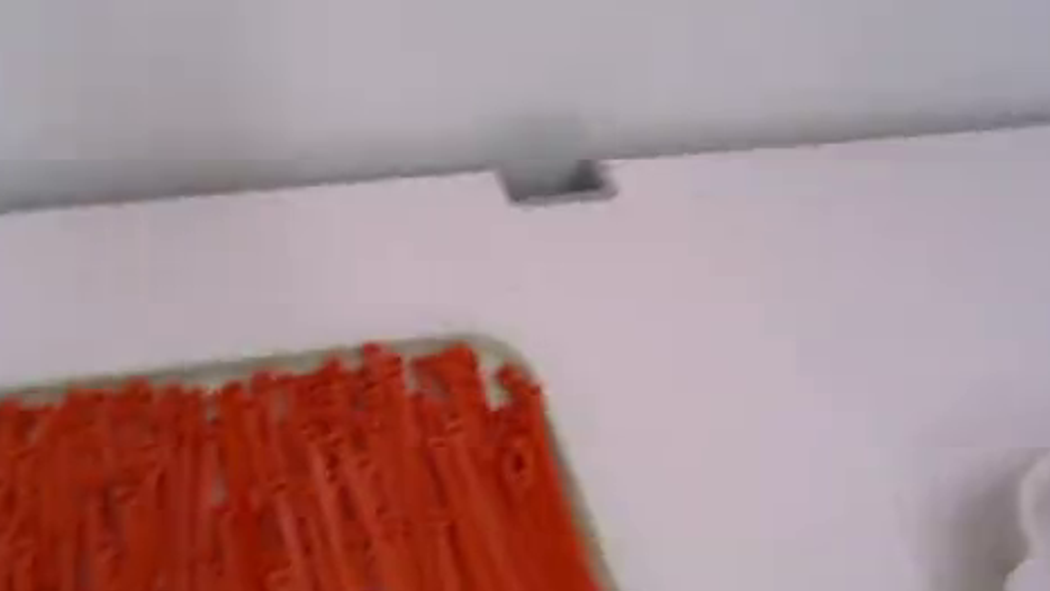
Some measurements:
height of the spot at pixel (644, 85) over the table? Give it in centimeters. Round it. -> Approximately 4 centimetres.
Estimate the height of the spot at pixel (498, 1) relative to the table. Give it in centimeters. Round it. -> Approximately 9 centimetres.
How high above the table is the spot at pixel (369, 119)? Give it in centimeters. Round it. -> Approximately 3 centimetres.
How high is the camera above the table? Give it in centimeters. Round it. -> Approximately 32 centimetres.
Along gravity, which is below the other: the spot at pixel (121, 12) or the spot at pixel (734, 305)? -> The spot at pixel (734, 305).
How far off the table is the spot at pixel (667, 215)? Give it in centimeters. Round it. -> Approximately 0 centimetres.
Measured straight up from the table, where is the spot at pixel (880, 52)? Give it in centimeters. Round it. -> Approximately 5 centimetres.
